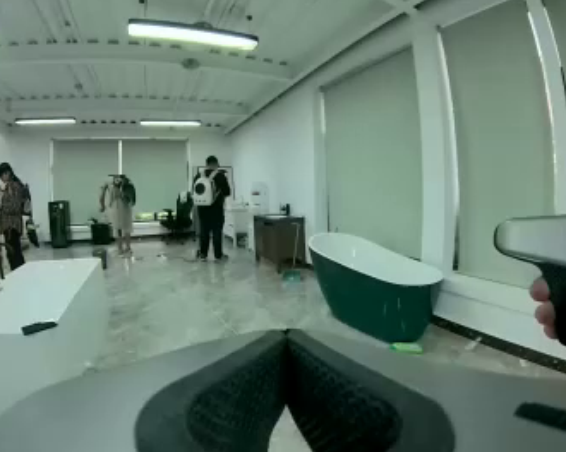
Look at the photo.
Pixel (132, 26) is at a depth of 5.5 ft.
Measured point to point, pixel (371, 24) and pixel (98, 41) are 10.0 ft apart.
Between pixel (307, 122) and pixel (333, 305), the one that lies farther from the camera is pixel (307, 122).
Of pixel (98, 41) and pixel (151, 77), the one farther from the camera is pixel (151, 77).
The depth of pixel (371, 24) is 7.0 ft.
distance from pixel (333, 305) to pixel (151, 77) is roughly 13.4 ft
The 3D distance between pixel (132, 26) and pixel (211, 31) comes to 2.3 ft.
